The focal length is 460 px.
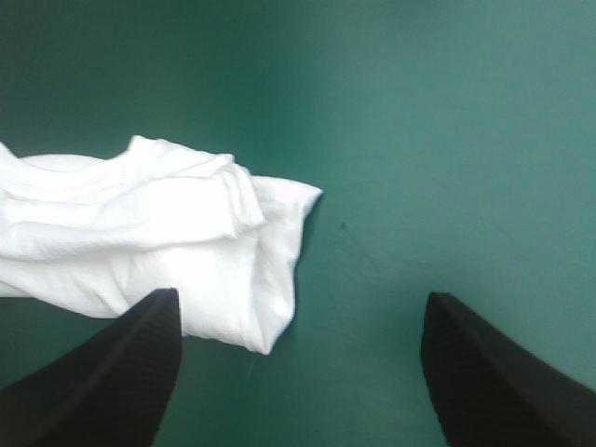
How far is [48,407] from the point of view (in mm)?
68

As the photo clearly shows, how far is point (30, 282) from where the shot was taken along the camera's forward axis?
0.37m

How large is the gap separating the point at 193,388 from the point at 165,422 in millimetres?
30

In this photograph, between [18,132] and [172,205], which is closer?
[172,205]

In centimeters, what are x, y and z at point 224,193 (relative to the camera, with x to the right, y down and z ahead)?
(-4.8, -0.5, 30.3)

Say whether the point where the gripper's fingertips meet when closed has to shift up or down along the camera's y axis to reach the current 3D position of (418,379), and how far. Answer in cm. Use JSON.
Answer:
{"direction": "down", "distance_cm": 7.6}

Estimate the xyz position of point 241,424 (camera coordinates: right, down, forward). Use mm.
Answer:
(-37, 148, 307)

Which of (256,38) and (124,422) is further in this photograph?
(256,38)

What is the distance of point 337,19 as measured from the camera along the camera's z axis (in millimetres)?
347

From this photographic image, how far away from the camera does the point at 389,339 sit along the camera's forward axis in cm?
29.1

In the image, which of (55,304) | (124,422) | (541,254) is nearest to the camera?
(124,422)

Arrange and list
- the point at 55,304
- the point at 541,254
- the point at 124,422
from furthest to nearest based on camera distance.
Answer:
the point at 55,304 → the point at 541,254 → the point at 124,422

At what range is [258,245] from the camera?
32.2cm

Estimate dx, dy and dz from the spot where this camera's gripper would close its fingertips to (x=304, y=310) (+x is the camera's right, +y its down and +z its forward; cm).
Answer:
(0.3, 4.2, 18.8)

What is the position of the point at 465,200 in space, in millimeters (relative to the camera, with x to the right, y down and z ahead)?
(107, -1, 295)

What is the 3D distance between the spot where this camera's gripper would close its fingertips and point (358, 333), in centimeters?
18.7

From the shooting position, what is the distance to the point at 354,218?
31.3 centimetres

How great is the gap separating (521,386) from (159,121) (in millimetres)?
345

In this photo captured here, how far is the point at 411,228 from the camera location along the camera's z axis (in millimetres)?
301

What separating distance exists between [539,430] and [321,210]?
25.5cm

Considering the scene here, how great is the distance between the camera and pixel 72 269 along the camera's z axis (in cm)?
36.3

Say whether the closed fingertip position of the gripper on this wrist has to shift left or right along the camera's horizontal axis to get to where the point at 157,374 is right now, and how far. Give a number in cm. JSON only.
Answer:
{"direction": "left", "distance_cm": 3.3}

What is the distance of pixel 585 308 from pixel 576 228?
46 mm

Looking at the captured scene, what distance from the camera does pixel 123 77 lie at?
0.39 metres

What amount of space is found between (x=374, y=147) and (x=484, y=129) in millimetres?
71

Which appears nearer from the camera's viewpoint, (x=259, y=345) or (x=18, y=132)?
(x=259, y=345)
